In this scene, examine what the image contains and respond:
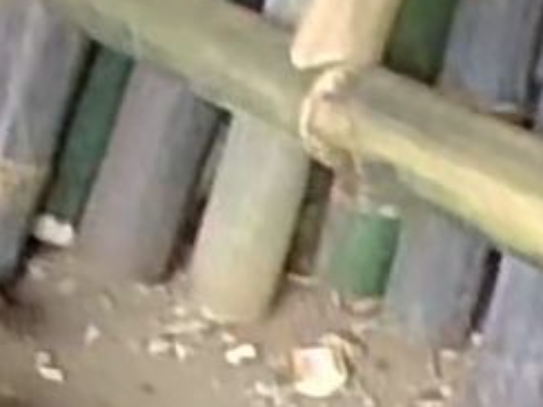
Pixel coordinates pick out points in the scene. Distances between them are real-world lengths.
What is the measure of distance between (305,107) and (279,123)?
0.053m

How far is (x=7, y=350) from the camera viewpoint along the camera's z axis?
3.459 ft

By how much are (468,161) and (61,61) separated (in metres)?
0.371

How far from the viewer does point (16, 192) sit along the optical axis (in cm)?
112.9

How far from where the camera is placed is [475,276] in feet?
3.472

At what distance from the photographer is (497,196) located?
0.785m

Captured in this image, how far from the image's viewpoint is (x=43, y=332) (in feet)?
3.646

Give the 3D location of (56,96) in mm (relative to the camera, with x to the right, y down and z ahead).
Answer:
(-142, -71, 1103)

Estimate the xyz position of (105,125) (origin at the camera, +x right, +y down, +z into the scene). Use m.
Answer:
(-0.113, -0.054, 1.140)

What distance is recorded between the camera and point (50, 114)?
1.111 m

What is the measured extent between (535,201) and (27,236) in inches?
18.90

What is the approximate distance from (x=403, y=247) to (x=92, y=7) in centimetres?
25.8

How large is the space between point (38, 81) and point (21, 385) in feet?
0.661

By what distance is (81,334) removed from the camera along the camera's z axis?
43.60 inches

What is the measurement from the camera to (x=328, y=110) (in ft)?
2.887

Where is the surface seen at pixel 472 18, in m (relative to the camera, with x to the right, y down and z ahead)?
(0.135, -0.124, 1.094)

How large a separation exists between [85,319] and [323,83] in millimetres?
312

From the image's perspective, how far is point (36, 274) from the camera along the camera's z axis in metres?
1.185
